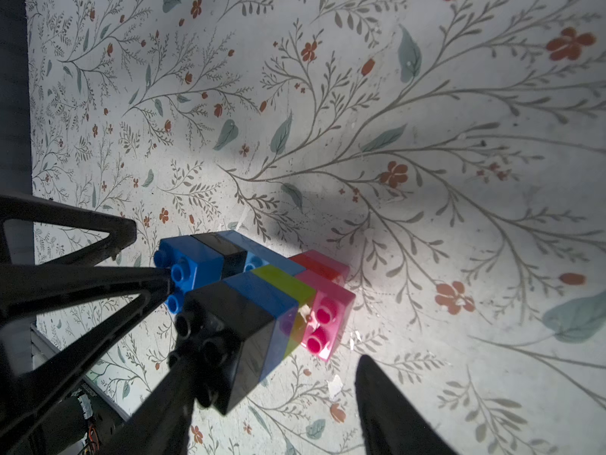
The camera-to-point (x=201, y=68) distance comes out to 238 millimetres.
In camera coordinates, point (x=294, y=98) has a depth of 195 millimetres.
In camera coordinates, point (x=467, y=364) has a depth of 157 millimetres.
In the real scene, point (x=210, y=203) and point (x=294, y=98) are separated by 121 millimetres, point to point.
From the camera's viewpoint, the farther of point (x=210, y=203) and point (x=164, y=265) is point (x=210, y=203).
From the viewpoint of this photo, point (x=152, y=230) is 289 millimetres away.
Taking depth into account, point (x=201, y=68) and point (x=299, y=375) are 276 millimetres apart.
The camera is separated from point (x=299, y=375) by 209 millimetres.
